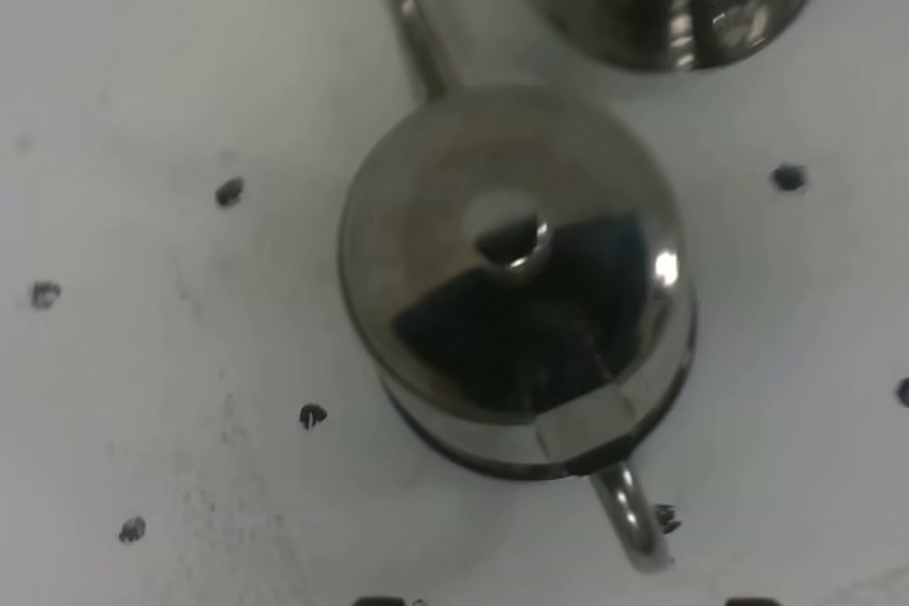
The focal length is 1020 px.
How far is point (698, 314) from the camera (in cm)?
30.3
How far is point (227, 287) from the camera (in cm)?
31.5
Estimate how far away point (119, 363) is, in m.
0.32
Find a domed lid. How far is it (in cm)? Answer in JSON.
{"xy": [512, 234], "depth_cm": 21.1}
